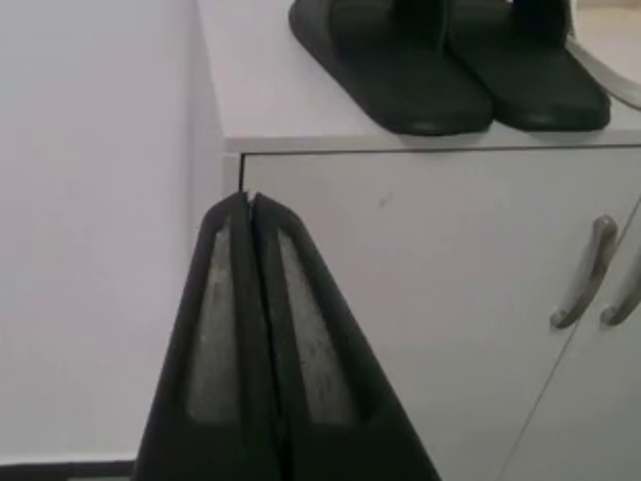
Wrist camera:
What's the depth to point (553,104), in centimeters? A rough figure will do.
38 cm

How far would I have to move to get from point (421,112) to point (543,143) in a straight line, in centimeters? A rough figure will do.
8 cm

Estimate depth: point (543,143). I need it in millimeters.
387 mm

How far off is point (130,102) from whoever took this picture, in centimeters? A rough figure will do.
59 cm

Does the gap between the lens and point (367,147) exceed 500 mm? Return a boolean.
False

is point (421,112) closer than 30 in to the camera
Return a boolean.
True

